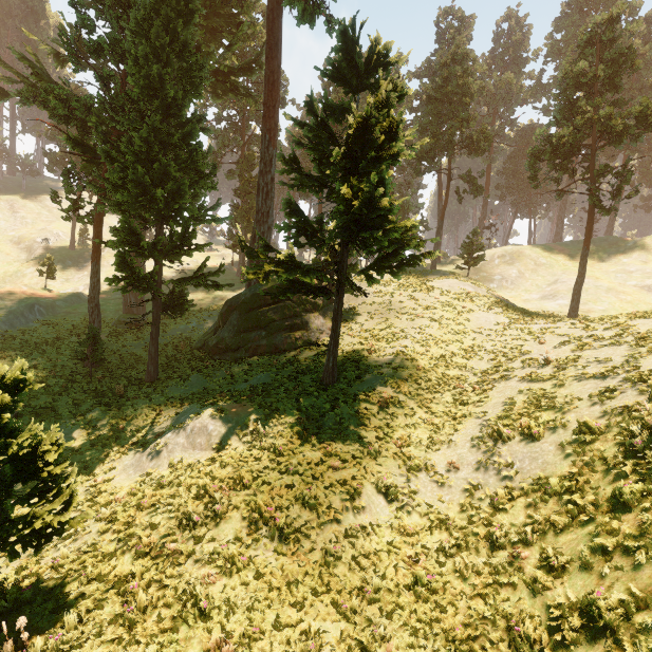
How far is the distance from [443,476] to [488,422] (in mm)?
2936

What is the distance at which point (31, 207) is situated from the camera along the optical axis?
62.3 m

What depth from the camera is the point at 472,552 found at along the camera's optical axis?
890cm

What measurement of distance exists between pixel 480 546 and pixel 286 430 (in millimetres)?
7705

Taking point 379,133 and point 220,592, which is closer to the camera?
point 220,592

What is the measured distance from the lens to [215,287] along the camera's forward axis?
2151cm

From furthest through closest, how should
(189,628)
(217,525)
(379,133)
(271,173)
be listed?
(271,173) > (379,133) > (217,525) > (189,628)

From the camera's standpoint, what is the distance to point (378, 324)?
2446 centimetres

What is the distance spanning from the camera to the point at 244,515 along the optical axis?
9.51 metres

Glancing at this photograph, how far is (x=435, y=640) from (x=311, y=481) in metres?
4.97

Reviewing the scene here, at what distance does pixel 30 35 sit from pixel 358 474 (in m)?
45.0

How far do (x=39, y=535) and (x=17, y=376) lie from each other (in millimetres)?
3531

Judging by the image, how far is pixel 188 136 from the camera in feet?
61.5

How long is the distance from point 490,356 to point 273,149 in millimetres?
20279

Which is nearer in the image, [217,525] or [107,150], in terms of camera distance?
[217,525]

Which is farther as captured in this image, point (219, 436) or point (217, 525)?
point (219, 436)

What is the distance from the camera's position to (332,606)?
7602 mm

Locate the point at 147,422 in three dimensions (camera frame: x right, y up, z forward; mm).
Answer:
(-9011, -4844, 17102)

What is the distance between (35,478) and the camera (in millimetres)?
7316

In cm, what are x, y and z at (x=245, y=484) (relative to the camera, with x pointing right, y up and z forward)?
(-254, -502, 1074)

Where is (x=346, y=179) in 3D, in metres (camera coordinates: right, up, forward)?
(0.90, 6.56, 15.04)

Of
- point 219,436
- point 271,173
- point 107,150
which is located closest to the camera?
point 219,436

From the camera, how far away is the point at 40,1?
2482 inches
